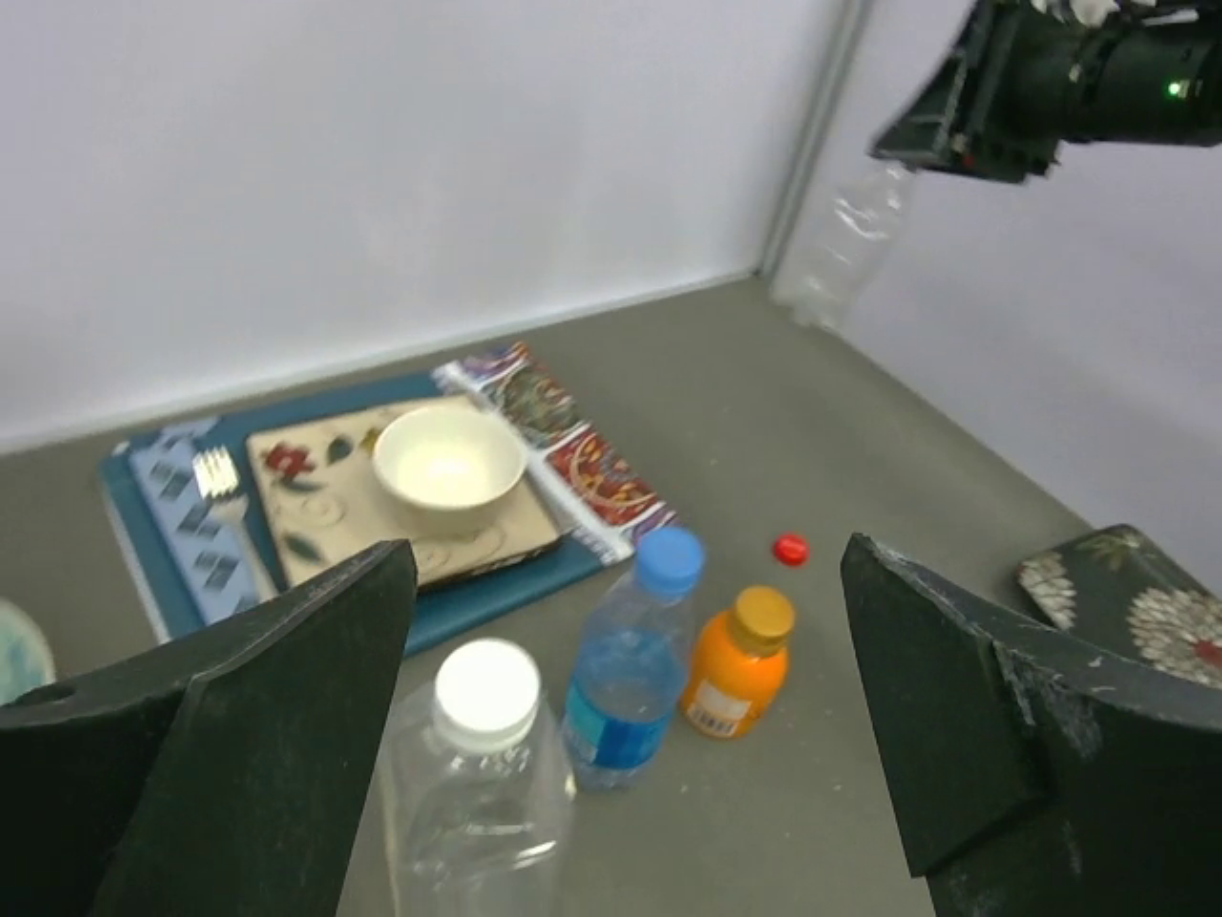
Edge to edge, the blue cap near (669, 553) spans 0.032 m.
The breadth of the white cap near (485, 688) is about 0.039 m.
